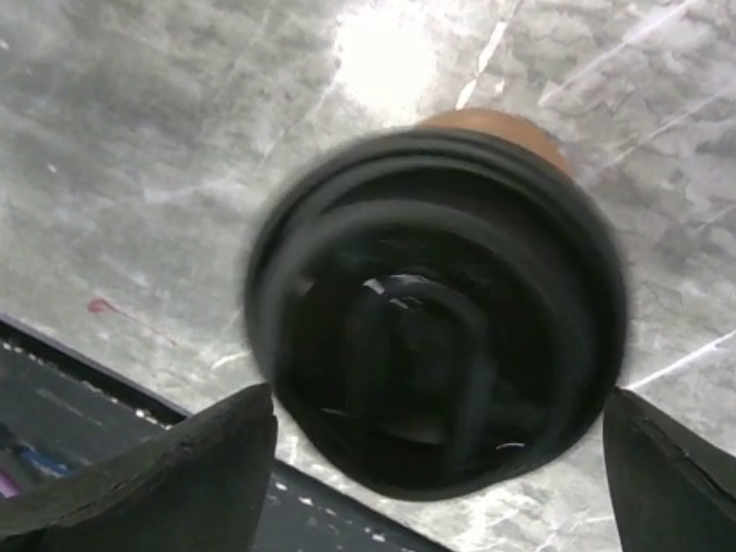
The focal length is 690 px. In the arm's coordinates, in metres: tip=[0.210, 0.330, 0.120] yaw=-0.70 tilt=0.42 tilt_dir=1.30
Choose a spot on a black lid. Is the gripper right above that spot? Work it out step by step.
Black lid: at (435, 330)
Going straight down, the gripper lands at: (435, 406)
Gap right in the image ≈ 0.000 m
Gap up in the image ≈ 0.018 m
Image right, in the arm's axes = (cos(yaw), sin(yaw)) = (cos(-0.70), sin(-0.70)) = (0.765, -0.644)
Image up, in the arm's axes = (-sin(yaw), cos(yaw)) = (0.644, 0.765)
Move = gap right * image right + gap up * image up = 0.000 * (0.765, -0.644) + 0.018 * (0.644, 0.765) = (0.012, 0.014) m
Goal = tip + move = (0.210, 0.330) + (0.012, 0.014) = (0.222, 0.344) m
Distance to move = sqrt(0.012^2 + 0.014^2) = 0.018 m
Lined up (within 0.02 m)? 0.018 < 0.02, so yes
